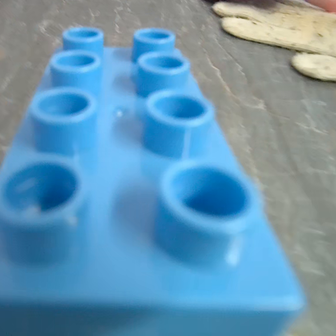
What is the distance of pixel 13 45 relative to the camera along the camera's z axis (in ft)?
0.680

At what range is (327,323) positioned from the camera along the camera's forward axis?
0.146 m

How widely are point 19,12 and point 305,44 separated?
0.254 meters

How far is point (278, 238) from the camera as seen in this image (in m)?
0.165

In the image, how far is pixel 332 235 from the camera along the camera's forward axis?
17.6 centimetres

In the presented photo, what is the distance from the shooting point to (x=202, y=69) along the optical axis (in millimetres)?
243

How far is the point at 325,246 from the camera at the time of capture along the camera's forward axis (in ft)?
0.559

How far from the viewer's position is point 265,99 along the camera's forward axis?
238 millimetres

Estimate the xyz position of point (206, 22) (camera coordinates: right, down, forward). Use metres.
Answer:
(0.033, -0.130, 0.296)

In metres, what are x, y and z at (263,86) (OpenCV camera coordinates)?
(0.069, -0.058, 0.248)

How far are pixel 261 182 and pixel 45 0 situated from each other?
239 mm

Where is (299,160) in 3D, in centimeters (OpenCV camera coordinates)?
(7.6, -0.5, 20.5)

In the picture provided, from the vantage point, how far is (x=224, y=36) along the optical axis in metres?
0.286

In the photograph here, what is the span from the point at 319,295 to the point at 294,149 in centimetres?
8.7

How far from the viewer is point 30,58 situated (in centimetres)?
20.2
